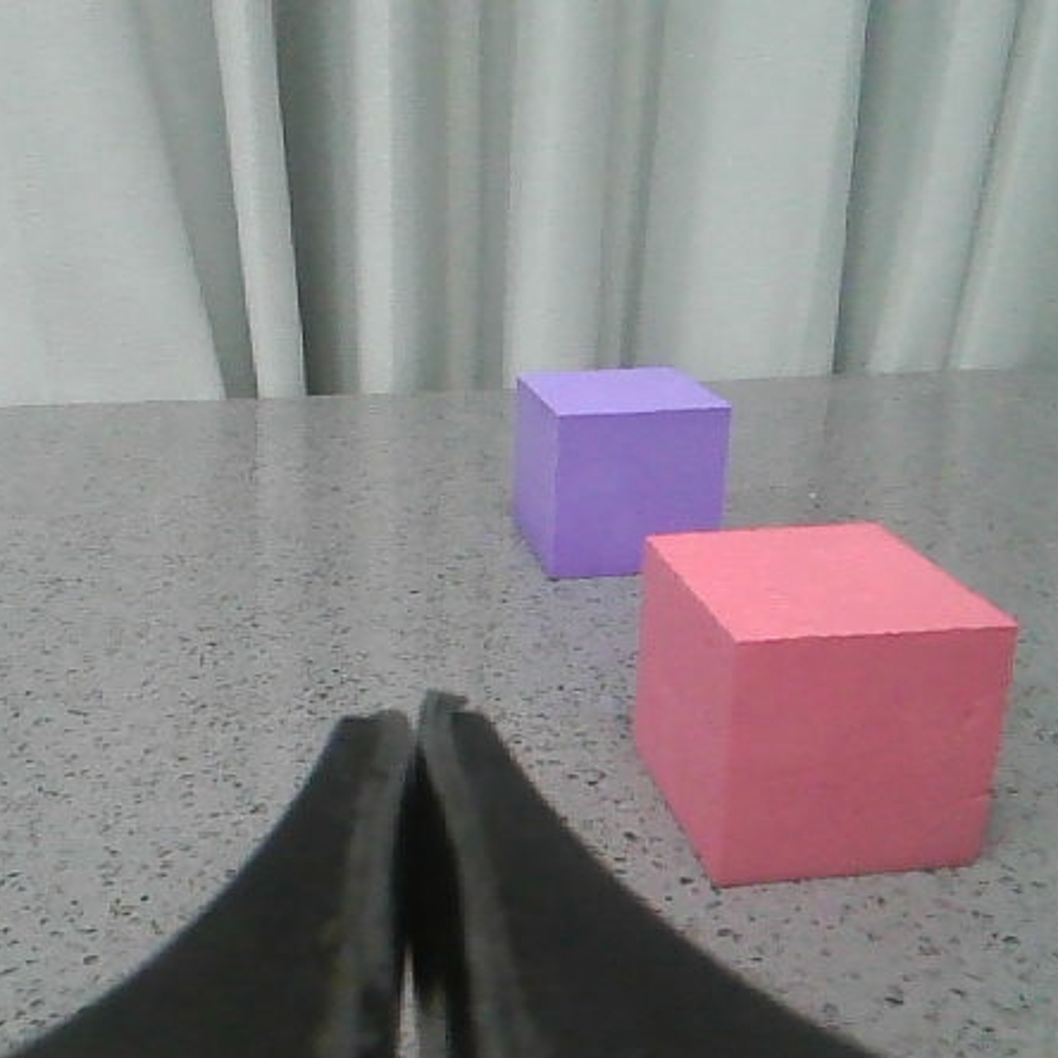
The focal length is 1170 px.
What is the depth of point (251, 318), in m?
0.645
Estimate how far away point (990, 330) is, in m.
0.690
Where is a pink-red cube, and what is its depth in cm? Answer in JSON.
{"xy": [823, 685], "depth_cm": 23.7}
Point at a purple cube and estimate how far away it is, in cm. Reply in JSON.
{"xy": [623, 451], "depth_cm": 39.4}
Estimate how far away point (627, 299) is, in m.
0.701
